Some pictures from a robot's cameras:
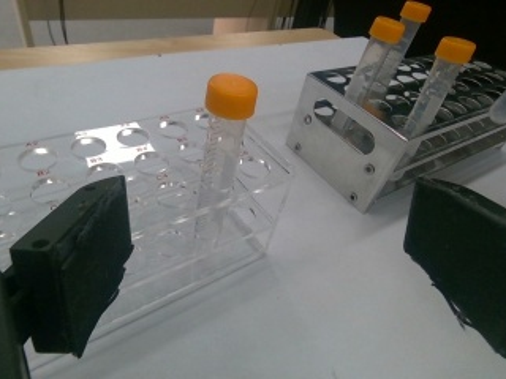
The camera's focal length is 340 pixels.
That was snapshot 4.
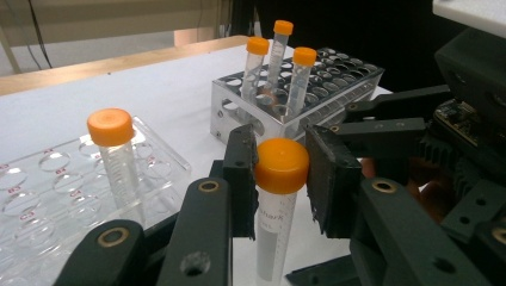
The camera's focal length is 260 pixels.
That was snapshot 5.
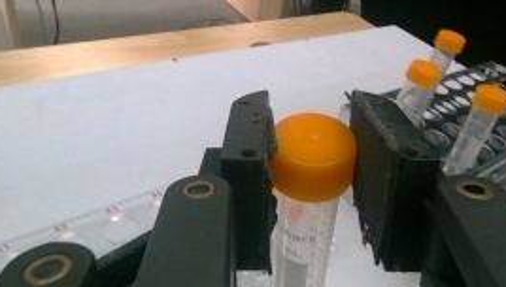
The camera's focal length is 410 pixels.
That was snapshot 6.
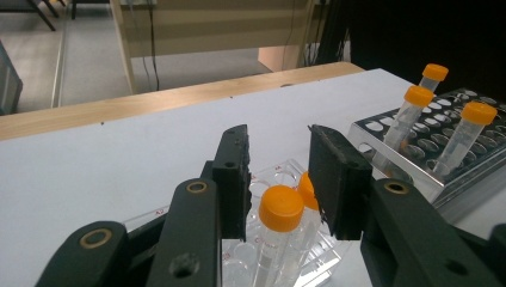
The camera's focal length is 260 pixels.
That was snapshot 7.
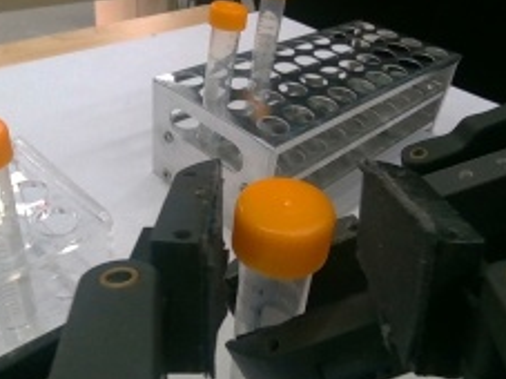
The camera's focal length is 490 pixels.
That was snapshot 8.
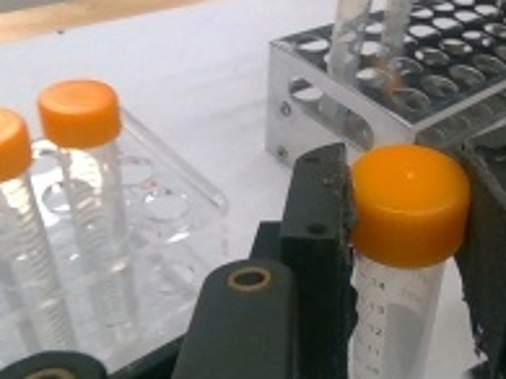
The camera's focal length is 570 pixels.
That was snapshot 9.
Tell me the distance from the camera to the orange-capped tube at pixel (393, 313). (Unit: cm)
10cm
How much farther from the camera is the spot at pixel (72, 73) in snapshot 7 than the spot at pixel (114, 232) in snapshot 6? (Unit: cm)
175cm
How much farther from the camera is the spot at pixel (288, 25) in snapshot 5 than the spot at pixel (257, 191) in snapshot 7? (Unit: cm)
10cm
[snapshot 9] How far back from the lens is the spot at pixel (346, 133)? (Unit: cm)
29cm
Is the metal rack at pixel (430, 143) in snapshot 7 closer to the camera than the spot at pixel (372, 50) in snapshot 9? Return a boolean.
true
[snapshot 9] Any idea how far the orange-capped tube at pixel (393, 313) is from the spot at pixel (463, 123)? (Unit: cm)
20cm
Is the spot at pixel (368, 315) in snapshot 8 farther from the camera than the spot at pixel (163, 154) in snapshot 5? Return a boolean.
false
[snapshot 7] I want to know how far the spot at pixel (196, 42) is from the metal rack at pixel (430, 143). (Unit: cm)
148cm
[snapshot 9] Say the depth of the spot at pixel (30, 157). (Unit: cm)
16cm
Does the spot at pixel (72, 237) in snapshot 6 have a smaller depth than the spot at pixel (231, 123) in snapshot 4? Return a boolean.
false
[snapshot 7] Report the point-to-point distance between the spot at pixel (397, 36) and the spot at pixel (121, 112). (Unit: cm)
125cm
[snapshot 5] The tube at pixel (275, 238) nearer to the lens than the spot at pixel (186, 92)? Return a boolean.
true
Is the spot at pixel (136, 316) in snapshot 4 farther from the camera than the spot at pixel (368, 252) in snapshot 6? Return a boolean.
false
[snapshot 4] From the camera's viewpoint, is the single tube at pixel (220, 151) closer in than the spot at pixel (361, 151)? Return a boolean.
true
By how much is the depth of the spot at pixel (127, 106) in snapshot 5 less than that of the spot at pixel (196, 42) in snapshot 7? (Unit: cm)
116cm
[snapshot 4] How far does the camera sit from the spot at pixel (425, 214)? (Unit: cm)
9cm
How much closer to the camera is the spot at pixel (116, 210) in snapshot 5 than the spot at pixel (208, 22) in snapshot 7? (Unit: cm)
132cm
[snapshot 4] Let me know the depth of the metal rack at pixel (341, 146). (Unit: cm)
28cm
